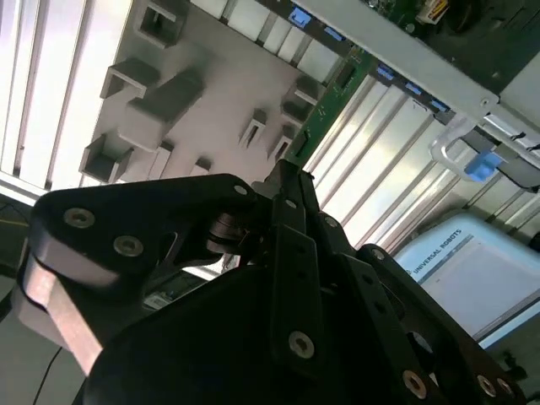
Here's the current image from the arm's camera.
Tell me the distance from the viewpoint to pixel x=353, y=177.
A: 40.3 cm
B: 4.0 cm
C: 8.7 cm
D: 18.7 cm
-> A
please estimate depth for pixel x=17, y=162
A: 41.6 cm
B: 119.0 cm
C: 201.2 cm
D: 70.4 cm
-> A
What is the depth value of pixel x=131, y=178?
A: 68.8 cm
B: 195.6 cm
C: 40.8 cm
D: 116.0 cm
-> C
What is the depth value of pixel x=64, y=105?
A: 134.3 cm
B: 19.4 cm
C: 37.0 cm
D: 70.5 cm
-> C
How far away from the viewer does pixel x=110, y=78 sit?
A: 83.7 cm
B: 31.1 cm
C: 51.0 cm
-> B
